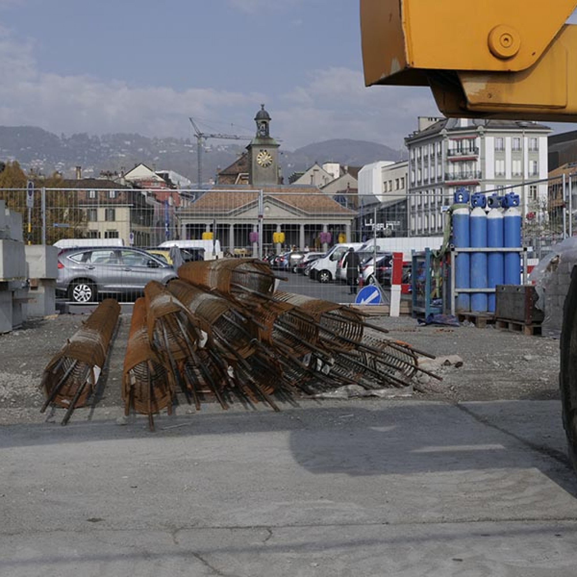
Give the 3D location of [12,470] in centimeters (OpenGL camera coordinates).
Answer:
(-186, -123, -638)

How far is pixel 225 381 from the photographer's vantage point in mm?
9234

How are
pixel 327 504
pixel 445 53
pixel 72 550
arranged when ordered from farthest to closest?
pixel 327 504 → pixel 72 550 → pixel 445 53

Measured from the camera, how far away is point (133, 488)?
592cm

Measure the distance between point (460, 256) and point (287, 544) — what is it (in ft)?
42.9

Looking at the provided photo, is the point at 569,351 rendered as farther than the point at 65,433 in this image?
No

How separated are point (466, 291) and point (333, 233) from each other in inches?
341

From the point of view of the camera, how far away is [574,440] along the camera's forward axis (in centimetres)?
536

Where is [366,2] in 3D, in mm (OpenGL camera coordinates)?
(351, 1294, -4277)

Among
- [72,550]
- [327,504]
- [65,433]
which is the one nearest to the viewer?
[72,550]

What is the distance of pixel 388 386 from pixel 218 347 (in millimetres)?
2011

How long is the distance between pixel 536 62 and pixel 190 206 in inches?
847

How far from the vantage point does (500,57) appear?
396 cm

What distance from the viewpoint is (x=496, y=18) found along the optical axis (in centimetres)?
395

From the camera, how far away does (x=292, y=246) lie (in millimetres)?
23984

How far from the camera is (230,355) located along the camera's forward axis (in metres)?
8.76

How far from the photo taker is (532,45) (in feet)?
13.0

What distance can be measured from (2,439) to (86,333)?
3.24 meters

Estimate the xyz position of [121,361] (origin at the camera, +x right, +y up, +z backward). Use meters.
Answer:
(-2.19, -0.95, -12.41)

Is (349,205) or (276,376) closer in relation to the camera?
(276,376)

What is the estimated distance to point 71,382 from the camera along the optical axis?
9.41 meters

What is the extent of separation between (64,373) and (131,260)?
1543cm

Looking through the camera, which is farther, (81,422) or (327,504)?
(81,422)
